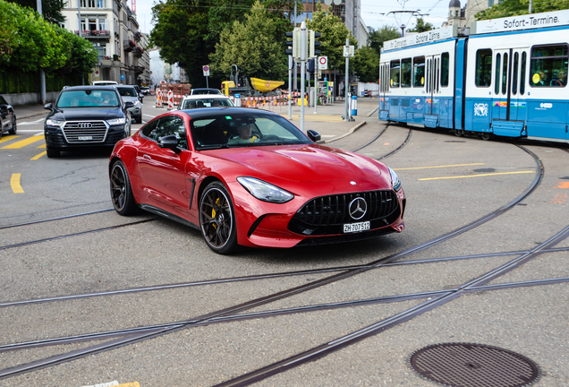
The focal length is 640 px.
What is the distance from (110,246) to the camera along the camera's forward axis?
648 centimetres

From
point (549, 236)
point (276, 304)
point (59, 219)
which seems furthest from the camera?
point (59, 219)

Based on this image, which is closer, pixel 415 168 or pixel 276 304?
pixel 276 304

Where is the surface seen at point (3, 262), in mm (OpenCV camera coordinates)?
(-2591, 638, 5891)

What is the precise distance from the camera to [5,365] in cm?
356

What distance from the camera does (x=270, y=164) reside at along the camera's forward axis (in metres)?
5.94

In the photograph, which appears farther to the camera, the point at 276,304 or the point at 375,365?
the point at 276,304

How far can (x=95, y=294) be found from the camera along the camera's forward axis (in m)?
4.87

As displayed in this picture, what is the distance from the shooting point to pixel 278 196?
551cm

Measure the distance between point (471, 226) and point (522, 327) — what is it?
3264 millimetres

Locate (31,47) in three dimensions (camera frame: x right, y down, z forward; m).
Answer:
(-16.06, -9.30, 40.66)

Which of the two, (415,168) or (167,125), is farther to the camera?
(415,168)

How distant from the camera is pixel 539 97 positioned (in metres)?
16.6

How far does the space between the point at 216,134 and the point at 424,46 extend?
56.0 ft

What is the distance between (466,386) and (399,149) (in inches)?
558

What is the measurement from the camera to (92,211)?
8.45 m

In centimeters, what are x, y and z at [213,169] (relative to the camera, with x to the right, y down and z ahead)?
(-67, -22, 601)

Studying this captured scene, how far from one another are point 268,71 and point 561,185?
5918 centimetres

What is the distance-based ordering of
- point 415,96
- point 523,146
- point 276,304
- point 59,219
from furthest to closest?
point 415,96
point 523,146
point 59,219
point 276,304

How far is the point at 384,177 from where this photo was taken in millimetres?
6004

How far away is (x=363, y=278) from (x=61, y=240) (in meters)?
3.43

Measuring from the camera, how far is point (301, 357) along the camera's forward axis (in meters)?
3.59

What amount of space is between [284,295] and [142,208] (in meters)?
3.31
